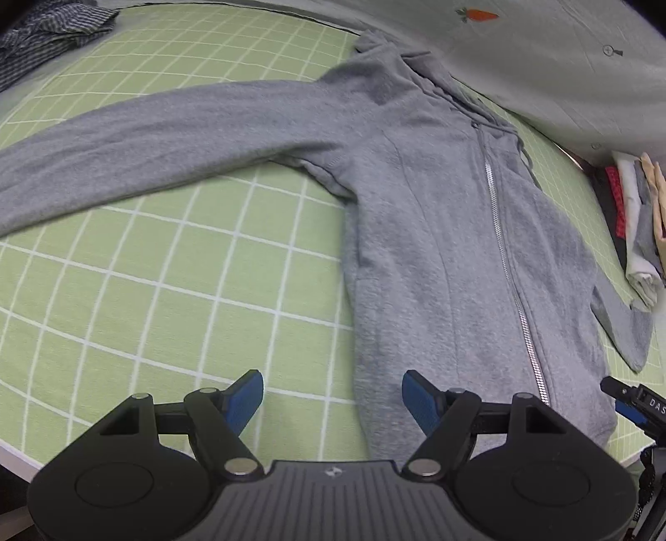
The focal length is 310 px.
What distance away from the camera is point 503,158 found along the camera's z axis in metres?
0.332

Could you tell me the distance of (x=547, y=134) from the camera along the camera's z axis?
0.505 m

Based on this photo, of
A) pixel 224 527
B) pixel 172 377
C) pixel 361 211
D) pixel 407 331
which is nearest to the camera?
pixel 224 527

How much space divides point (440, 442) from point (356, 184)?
195 mm

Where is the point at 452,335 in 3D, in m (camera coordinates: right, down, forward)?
(0.083, 0.022, 0.202)

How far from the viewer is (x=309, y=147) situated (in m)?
0.226

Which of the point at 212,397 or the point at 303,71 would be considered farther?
the point at 303,71

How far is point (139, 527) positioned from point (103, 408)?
137 millimetres

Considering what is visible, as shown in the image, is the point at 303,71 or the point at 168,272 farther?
the point at 303,71

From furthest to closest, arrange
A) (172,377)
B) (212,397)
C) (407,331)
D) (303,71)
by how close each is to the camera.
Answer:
(303,71) → (407,331) → (172,377) → (212,397)

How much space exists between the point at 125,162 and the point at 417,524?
27.0 cm

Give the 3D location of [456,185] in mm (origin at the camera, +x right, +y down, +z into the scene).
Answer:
(123, -116, 274)

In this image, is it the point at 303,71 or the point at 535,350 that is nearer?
the point at 535,350

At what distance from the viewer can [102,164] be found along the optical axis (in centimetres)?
17.7

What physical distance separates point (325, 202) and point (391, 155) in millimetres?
83

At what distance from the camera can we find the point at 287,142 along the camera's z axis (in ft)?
0.711

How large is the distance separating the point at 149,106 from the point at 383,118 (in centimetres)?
22.8

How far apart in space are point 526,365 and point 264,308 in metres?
0.214

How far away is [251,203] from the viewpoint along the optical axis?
0.207 m

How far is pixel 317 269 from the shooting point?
205mm

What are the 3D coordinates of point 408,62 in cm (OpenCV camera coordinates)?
(11.6, -36.4, 35.5)

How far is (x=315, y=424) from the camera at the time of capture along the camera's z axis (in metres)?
0.171

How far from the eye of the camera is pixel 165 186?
190 millimetres
